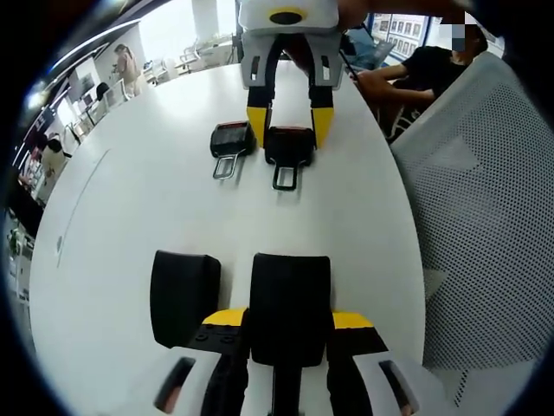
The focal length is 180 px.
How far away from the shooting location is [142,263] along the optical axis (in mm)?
127

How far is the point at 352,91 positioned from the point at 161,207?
1.227 feet

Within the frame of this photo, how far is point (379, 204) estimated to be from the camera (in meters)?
0.16

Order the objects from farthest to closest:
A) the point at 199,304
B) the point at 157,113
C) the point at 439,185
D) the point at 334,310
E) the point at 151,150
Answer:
the point at 157,113
the point at 151,150
the point at 439,185
the point at 334,310
the point at 199,304

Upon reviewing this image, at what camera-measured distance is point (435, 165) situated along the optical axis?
5.74 inches

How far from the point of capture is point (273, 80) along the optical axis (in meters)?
0.14

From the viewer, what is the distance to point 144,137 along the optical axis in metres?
0.22

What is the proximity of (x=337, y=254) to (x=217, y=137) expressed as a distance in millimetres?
168

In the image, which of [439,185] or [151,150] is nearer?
[439,185]

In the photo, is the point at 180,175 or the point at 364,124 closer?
the point at 180,175

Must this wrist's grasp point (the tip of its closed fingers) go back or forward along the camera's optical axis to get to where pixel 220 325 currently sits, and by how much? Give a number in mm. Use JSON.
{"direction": "back", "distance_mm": 37}

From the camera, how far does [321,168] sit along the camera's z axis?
0.17 meters

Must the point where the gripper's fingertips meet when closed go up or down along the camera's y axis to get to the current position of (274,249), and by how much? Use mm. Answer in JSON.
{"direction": "up", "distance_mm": 37}

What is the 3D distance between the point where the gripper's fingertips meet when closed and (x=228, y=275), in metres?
0.05

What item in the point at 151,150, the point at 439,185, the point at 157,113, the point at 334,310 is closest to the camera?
the point at 334,310

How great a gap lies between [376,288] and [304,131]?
0.525ft

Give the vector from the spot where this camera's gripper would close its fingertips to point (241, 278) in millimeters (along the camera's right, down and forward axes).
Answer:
(-35, -16, 11)

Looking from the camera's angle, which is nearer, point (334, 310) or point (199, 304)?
point (199, 304)

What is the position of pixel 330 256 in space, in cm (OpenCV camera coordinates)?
(3.4, 2.8, 13.5)

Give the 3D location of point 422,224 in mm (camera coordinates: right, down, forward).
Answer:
(148, 4, 156)

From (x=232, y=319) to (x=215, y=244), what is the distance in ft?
0.22

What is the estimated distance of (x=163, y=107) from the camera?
271 mm

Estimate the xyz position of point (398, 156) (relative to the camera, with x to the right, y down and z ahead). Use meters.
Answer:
(0.149, -0.084, 0.197)

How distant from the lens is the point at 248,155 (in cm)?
18.3

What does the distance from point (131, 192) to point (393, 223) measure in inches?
11.51

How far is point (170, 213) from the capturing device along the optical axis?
151mm

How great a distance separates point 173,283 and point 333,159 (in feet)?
0.60
